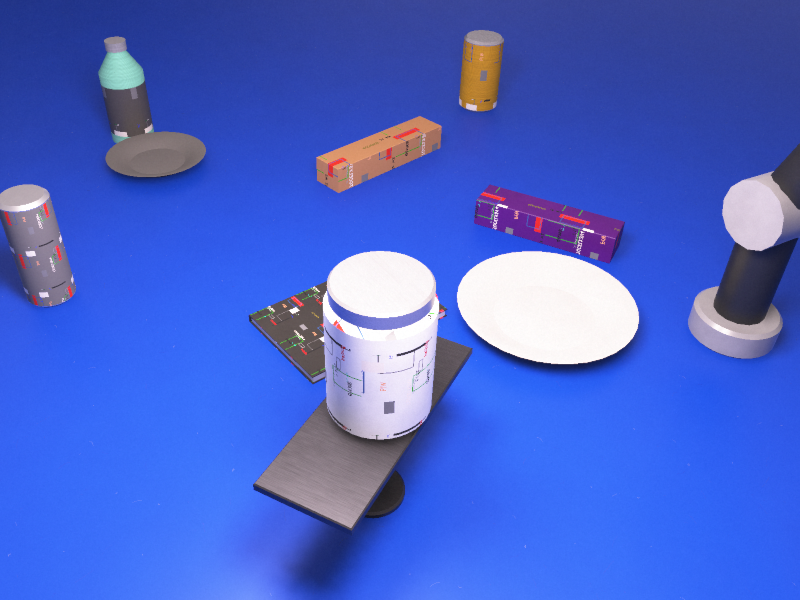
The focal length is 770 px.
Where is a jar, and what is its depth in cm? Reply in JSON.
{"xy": [380, 343], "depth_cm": 52.9}
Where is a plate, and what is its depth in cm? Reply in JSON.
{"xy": [548, 307], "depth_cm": 90.0}
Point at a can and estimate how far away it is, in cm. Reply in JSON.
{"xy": [36, 245], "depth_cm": 82.3}
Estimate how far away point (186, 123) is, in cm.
125.8
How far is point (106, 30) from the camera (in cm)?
158.2
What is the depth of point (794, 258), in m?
1.004
